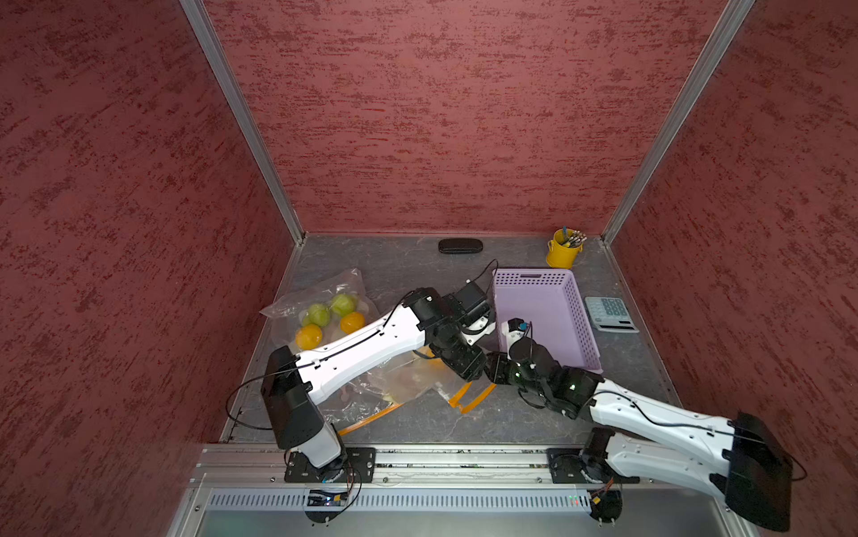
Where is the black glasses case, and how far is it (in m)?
(447, 245), 1.185 m
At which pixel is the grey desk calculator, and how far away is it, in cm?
(608, 314), 99.8 cm
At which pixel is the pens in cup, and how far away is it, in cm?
(571, 238), 99.4 cm
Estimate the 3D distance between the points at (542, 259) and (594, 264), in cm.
18.7
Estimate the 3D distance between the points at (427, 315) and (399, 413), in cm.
45.2
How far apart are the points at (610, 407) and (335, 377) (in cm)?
44.0
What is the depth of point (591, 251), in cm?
119.2
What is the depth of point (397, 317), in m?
0.50
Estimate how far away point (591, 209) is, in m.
1.17
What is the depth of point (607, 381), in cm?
56.2
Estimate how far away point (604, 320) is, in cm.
97.9
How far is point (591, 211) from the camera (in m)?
1.18
